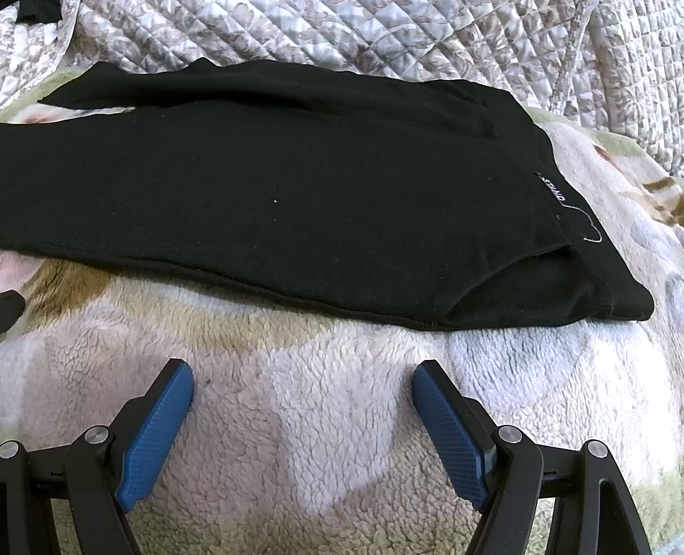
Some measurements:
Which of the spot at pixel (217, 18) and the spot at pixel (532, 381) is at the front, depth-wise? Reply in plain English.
Comparing how far the spot at pixel (217, 18) and the spot at pixel (532, 381) are from the camera, the nearer is the spot at pixel (532, 381).
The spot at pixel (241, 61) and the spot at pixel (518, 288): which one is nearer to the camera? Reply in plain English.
Of the spot at pixel (241, 61) and the spot at pixel (518, 288), the shallower in depth is the spot at pixel (518, 288).
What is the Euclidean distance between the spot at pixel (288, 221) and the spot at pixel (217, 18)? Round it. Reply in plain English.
Measured point to point, the spot at pixel (288, 221) and the spot at pixel (217, 18) are 15 inches apart.
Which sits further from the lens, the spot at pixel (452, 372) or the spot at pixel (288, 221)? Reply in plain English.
Between the spot at pixel (288, 221) and the spot at pixel (452, 372), the greater distance from the camera belongs to the spot at pixel (288, 221).
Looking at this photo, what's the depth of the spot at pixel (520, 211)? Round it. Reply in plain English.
Relative to the camera, the spot at pixel (520, 211) sits at a depth of 7 inches.
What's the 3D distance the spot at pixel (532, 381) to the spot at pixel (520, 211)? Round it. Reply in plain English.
The Euclidean distance from the spot at pixel (532, 381) to the spot at pixel (520, 211) measures 4 inches.
